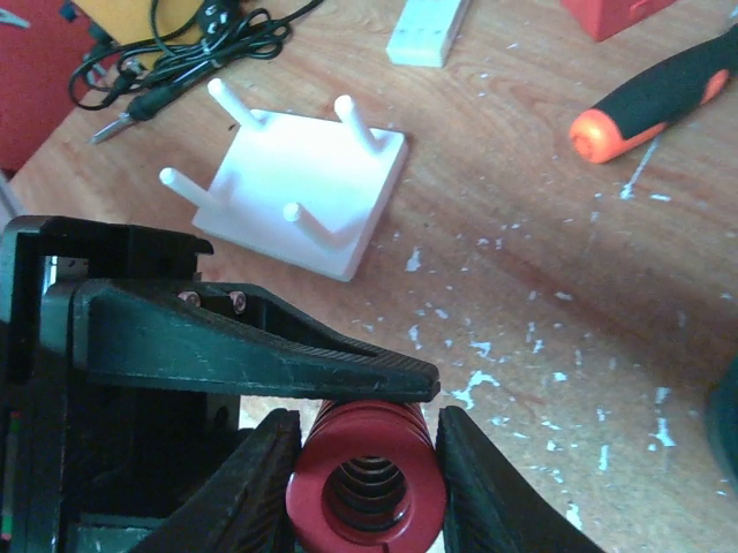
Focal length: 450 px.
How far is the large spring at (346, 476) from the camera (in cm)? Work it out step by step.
Physical span ≈ 2.8 cm
Endpoints: (292, 476), (443, 476)
Apparent span = 443 - 292 = 151 px
Distance from the camera = focal length × physical span / apparent span = 450 × 2.8 / 151 = 8.3 cm
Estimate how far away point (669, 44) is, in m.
0.302
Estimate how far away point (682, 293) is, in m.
0.253
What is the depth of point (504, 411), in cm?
26.7
